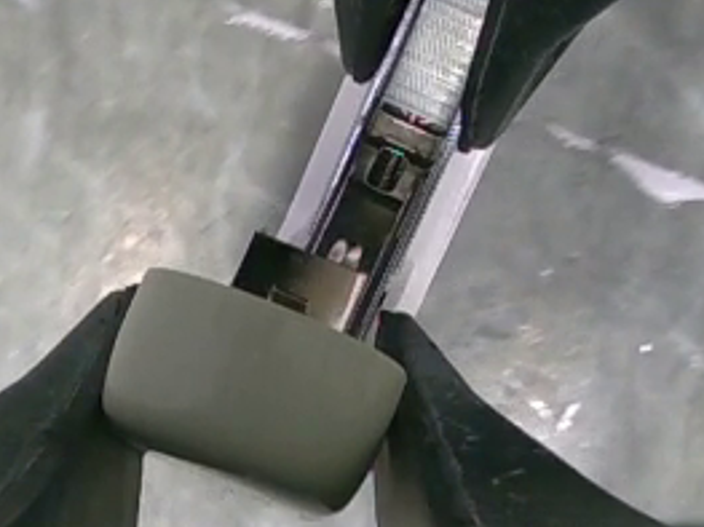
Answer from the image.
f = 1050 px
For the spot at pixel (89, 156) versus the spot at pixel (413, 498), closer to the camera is the spot at pixel (413, 498).
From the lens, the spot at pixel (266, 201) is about 8.5in away.
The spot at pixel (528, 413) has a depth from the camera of 8.8in.
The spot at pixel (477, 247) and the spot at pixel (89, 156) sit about 3.2in from each other.
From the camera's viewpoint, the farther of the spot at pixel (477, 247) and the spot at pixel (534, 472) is the spot at pixel (477, 247).
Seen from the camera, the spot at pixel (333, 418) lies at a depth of 3.9in.
